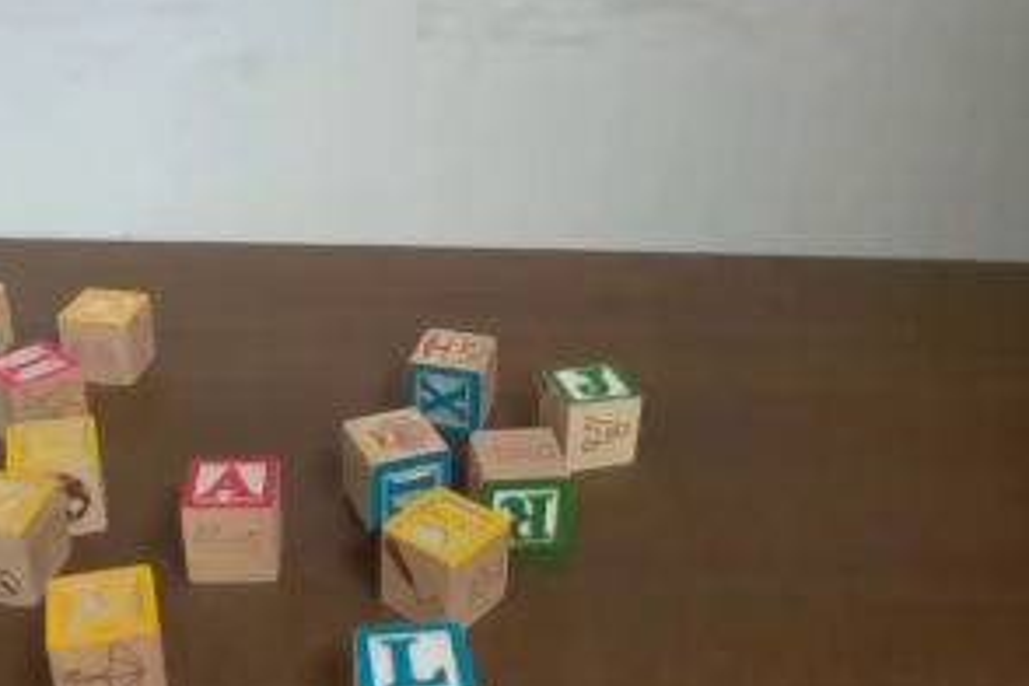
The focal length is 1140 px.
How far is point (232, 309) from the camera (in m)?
0.563
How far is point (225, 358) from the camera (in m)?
0.519
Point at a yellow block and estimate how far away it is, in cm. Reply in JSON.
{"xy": [103, 607], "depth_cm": 32.2}
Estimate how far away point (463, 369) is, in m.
0.449
